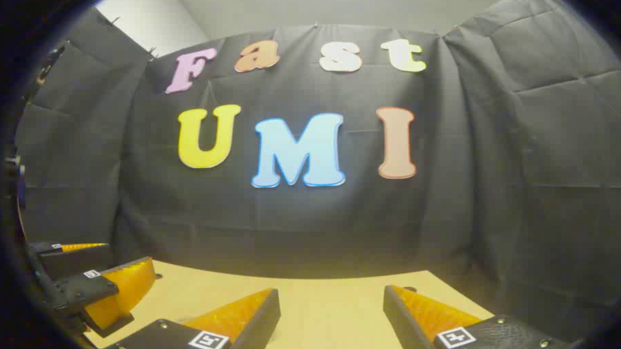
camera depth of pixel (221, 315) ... 9.0 centimeters
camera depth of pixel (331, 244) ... 74.4 centimeters
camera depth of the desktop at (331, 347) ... 28.5 centimeters
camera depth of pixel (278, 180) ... 81.1 centimeters
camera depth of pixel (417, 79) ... 81.2 centimeters
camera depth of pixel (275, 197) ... 80.1 centimeters
